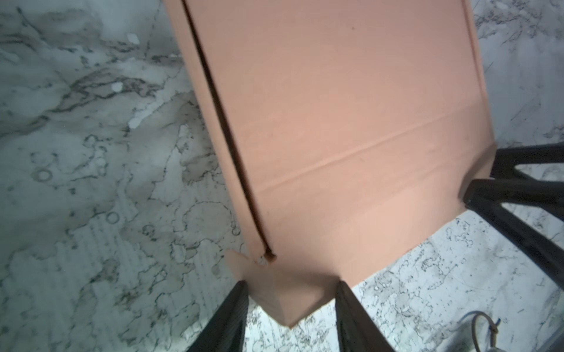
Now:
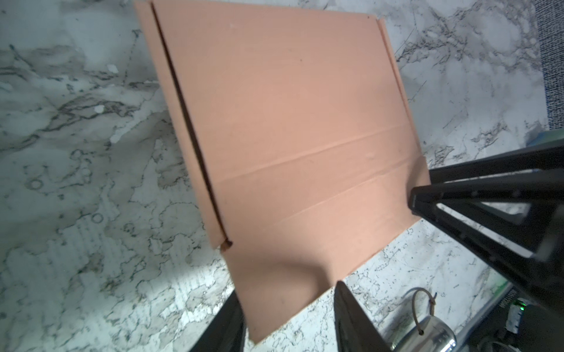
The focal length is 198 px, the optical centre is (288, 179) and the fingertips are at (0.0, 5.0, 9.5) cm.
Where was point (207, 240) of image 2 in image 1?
[239, 249]
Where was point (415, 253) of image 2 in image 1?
[474, 270]
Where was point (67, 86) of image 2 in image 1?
[81, 59]
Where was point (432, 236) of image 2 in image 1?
[495, 250]
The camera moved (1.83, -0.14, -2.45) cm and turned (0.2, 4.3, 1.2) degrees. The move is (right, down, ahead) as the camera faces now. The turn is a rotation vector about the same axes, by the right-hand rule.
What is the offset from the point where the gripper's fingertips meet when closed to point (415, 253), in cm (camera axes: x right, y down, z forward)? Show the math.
In image 1: (474, 270)
Lens distortion: small
With the camera's turn undone = (474, 270) rotated by (-0.2, -4.3, -1.2) degrees = (450, 261)
Shift in x = 450 - 415 = 35 px
Pixels from centre = 450 - 288 = 162 px
Depth = (focal length * move right - pixels from centre * move ahead) / shift = (198 * 1.83 - 162 * (-2.45)) / 35 = (362.34 - (-396.9)) / 35 = 759.24 / 35 = 21.7 cm
Right of the camera: about 14.0 cm
Down from the camera: about 7.7 cm
From the fingertips = (right, down, depth) - fingertips = (14.0, 7.7, 21.7) - (0.0, 5.0, 9.5) = (14.0, 2.7, 12.2) cm
If I closed now, would that point be between the fingertips? no
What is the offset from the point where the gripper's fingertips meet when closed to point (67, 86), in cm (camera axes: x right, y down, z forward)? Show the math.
In image 1: (81, 59)
Lens distortion: small
With the camera's turn undone = (81, 59) rotated by (-0.2, -4.3, -1.2) degrees = (45, 54)
Shift in y = 54 - 86 = -32 px
Pixels from centre = 54 - 179 = -125 px
Depth = (focal length * move down - pixels from centre * move ahead) / shift = (198 * (-0.14) - (-125) * (-2.45)) / (-32) = (-27.72 - 306.25) / (-32) = -333.97 / (-32) = 10.4 cm
Right of the camera: about -11.7 cm
Down from the camera: about -4.6 cm
From the fingertips = (right, down, depth) - fingertips = (-11.7, -4.6, 10.4) - (0.0, 5.0, 9.5) = (-11.7, -9.6, 0.9) cm
If I closed now, would that point be between the fingertips? no
